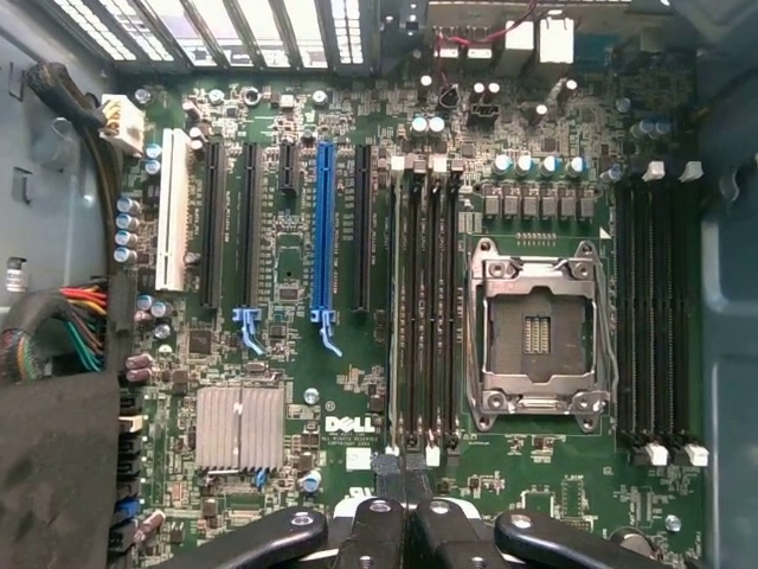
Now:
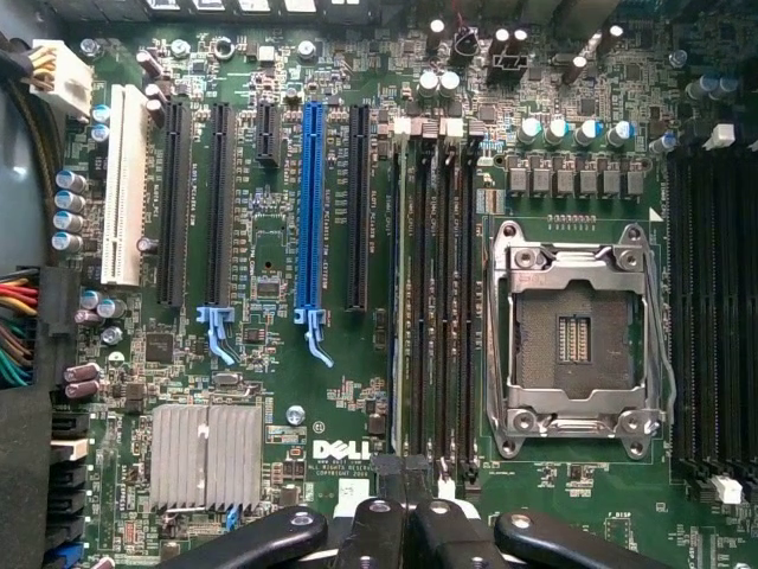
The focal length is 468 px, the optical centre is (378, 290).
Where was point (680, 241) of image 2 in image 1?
[624, 254]
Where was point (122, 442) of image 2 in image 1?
[170, 418]
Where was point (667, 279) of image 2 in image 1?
[614, 285]
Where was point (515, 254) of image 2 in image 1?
[489, 265]
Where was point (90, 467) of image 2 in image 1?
[144, 438]
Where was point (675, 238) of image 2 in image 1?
[620, 253]
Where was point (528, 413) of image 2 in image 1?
[500, 394]
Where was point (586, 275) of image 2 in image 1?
[547, 283]
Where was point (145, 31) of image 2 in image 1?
[186, 82]
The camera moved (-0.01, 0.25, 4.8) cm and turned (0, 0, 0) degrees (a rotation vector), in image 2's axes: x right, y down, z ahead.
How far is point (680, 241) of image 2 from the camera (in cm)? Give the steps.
In image 1: (624, 254)
Lens distortion: small
Without the rotation = (624, 254) rotated by (0, 0, 0) degrees = (624, 254)
Parallax in x = 624 − 680 = -56 px
Pixels from centre = 624 − 378 = 246 px
Depth = (focal length × move right − pixels from centre × move ahead) / parallax = (468 × (-0.01) − 246 × 4.8) / (-56) = (-4.68 − 1180.8) / (-56) = -1185.48 / (-56) = 21.2 cm
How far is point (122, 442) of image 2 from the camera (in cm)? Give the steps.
In image 1: (170, 418)
Lens distortion: small
Without the rotation = (170, 418) rotated by (0, 0, 0) degrees = (170, 418)
Parallax in x = 170 − 122 = 48 px
Pixels from centre = 170 − 378 = -208 px
Depth = (focal length × move right − pixels from centre × move ahead) / parallax = (468 × (-0.01) − (-208) × 4.8) / 48 = (-4.68 − (-998.4)) / 48 = 993.72 / 48 = 20.7 cm
